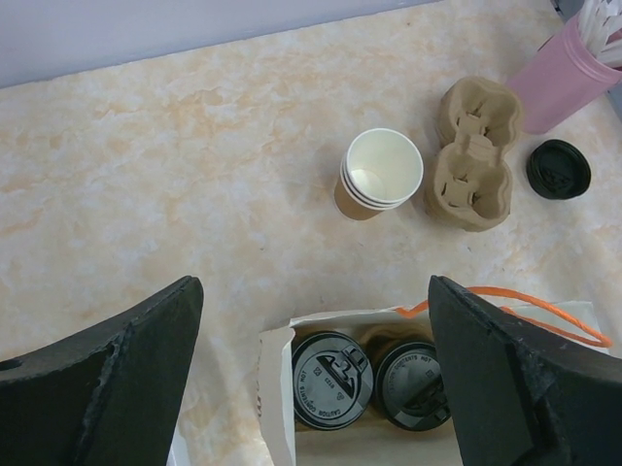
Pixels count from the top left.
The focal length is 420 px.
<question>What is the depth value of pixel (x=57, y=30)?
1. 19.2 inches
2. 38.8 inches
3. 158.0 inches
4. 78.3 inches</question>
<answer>1. 19.2 inches</answer>
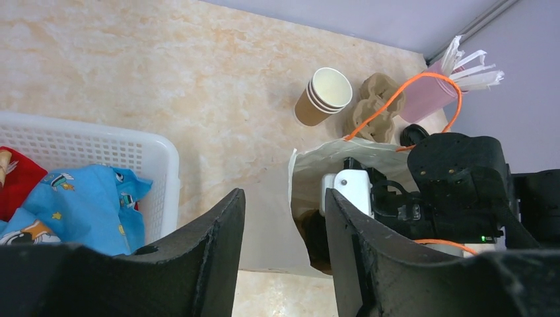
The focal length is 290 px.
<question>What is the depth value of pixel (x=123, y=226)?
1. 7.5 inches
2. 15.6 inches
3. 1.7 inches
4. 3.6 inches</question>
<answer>2. 15.6 inches</answer>
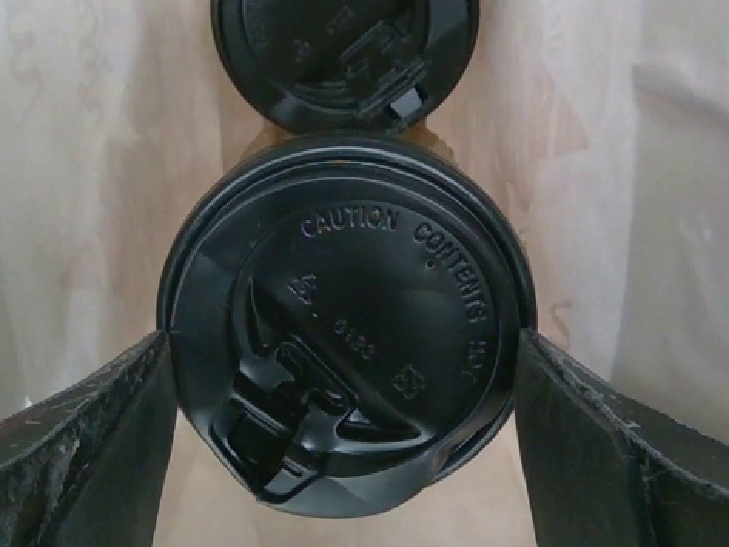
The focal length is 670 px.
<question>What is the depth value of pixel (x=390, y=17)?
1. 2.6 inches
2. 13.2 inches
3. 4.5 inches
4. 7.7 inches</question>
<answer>4. 7.7 inches</answer>
